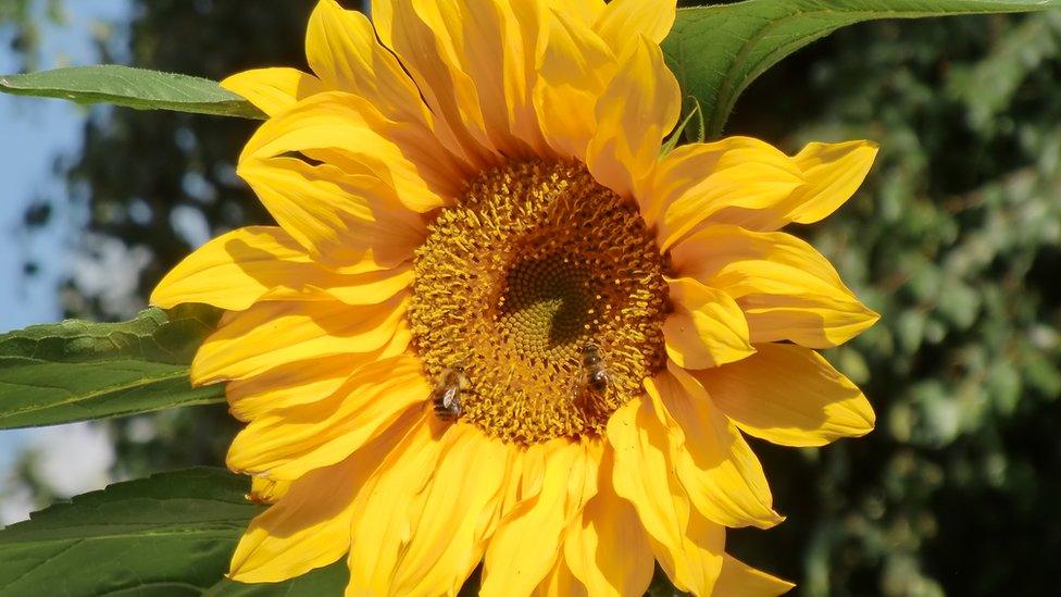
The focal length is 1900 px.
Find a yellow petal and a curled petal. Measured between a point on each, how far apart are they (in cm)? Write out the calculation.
Yellow petal: at (266, 274), depth ≈ 47.5 cm
Curled petal: at (775, 284), depth ≈ 43.5 cm
Gap in the image plane ≈ 12.2 cm
Depth gap = 47.5 - 43.5 = 4.0 cm
Total distance = √(gap in the image plane² + depth gap²) = √(12.2² + 4.0²) = 12.8 cm
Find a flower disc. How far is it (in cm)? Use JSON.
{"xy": [540, 300], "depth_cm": 53.0}
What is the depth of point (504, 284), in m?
0.54
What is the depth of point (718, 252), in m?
0.45
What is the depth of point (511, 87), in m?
0.47
